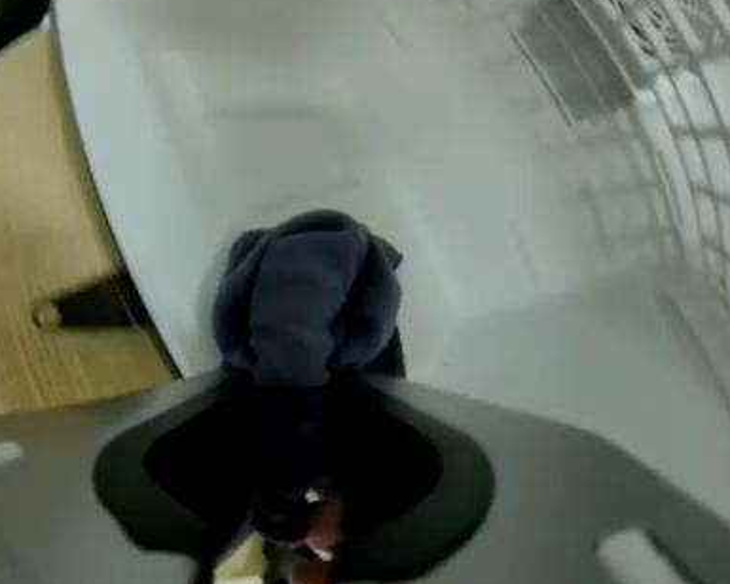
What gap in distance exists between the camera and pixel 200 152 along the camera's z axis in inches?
4.44

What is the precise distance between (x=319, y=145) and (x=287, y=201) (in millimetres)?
65

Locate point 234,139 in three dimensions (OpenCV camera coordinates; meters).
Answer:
(-0.070, -0.084, 0.130)

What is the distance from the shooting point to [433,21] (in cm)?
15.0

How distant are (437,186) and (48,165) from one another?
260 mm

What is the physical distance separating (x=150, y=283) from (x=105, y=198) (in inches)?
1.58

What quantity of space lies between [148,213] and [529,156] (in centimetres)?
22.7

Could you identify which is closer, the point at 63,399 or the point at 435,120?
the point at 63,399

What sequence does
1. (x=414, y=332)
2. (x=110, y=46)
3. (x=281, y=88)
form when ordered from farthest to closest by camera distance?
(x=414, y=332) > (x=281, y=88) > (x=110, y=46)

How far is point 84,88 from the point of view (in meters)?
0.07

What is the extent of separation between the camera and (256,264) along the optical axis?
0.10m

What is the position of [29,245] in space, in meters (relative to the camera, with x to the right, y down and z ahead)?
(-0.160, -0.013, 0.078)

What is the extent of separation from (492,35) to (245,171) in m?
0.19

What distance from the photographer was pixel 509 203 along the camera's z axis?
0.20 meters

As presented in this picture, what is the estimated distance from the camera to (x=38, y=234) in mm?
81

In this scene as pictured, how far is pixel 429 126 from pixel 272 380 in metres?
0.20

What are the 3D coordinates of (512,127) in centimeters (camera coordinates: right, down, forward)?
(10.6, -10.4, 17.0)

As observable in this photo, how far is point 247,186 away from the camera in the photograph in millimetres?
133

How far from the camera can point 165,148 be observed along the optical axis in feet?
0.32

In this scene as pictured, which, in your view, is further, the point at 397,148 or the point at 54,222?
the point at 397,148

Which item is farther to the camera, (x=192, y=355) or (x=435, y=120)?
(x=435, y=120)

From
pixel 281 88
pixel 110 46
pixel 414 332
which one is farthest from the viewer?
pixel 414 332

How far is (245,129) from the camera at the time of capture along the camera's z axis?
0.451 ft
